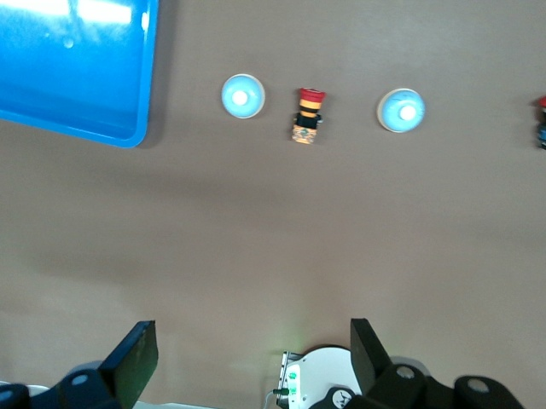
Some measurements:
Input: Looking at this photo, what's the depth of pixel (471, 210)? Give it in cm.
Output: 55.1 centimeters
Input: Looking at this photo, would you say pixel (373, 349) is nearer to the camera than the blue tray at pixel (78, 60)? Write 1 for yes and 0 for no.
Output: 1
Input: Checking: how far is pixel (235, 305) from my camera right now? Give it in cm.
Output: 65.1 centimeters
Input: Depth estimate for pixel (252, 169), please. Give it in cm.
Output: 54.6 centimeters
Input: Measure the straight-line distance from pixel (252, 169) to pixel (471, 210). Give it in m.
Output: 0.374 meters
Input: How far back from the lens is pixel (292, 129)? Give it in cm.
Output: 51.8 centimeters
